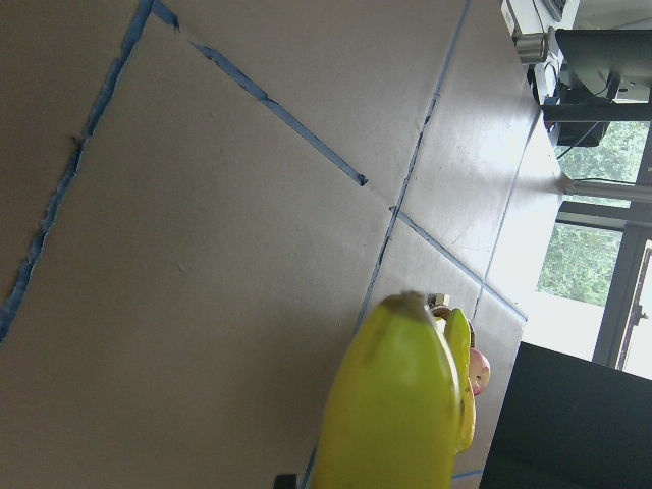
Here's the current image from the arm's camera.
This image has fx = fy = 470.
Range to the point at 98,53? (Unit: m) 0.304 metres
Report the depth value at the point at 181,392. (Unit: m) 0.407 metres
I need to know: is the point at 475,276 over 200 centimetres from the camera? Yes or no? no
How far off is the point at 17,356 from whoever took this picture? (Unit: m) 0.299 metres
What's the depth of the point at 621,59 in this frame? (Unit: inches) 37.0 inches
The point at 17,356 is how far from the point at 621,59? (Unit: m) 1.107 metres
